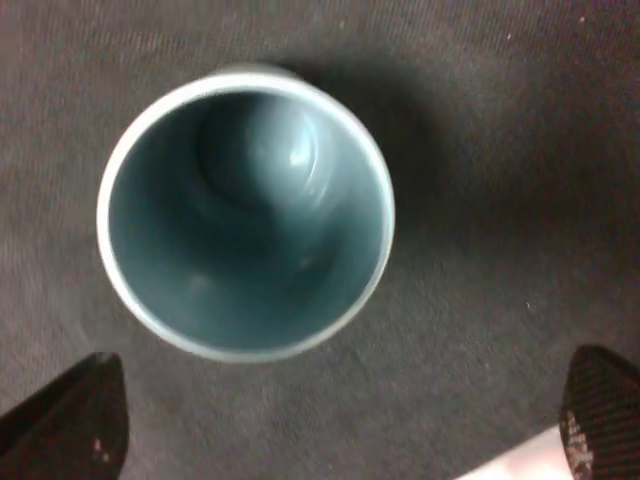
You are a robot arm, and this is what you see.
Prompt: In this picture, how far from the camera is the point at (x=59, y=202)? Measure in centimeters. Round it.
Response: It's about 25 centimeters away.

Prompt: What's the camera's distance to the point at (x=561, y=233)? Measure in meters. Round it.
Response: The camera is 0.27 meters from the point at (x=561, y=233).

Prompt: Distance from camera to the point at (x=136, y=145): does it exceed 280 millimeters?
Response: no

